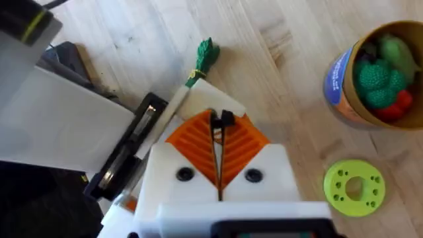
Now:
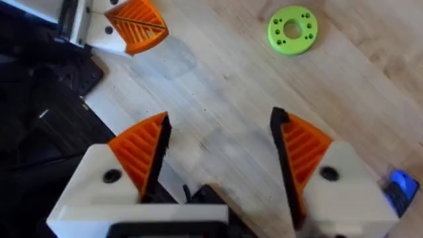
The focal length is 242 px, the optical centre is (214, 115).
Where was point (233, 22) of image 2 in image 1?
[289, 146]
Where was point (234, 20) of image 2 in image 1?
[291, 143]
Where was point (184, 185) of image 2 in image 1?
out of view
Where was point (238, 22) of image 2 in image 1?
[294, 148]
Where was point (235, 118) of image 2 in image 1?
out of view
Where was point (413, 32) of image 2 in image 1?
out of view
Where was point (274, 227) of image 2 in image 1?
out of view
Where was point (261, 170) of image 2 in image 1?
out of view
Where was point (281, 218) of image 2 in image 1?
out of view
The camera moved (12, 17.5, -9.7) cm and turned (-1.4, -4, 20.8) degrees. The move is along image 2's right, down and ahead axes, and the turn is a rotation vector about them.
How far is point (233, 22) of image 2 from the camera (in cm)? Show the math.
Match in image 1: (289, 146)
Lens distortion: small
With the camera's turn undone = (289, 146) rotated by (1.4, 4, -20.8) degrees = (313, 108)
Shift in y = 108 - 22 = 86 px
Pixels from centre = 108 - 115 = -7 px
Depth = (focal length * move down - pixels from centre * move ahead) / shift = (242 * 17.5 - (-7) * (-9.7)) / 86 = (4235 - 67.9) / 86 = 4167.1 / 86 = 48.5 cm
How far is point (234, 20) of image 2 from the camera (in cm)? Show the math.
Match in image 1: (291, 143)
Lens distortion: small
With the camera's turn undone = (291, 143) rotated by (1.4, 4, -20.8) degrees = (314, 105)
Shift in y = 105 - 20 = 85 px
Pixels from centre = 105 - 115 = -10 px
Depth = (focal length * move down - pixels from centre * move ahead) / shift = (242 * 17.5 - (-10) * (-9.7)) / 85 = (4235 - 97) / 85 = 4138 / 85 = 48.7 cm
